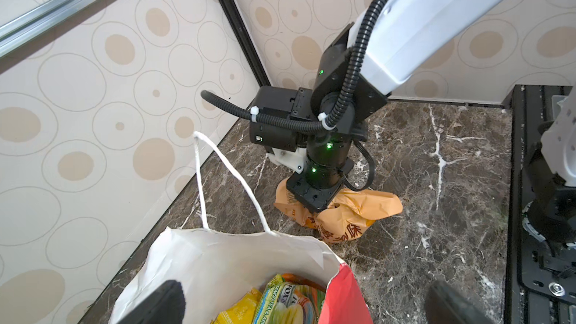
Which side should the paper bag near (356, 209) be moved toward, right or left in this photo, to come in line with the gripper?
left

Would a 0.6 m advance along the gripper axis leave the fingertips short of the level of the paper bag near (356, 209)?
no

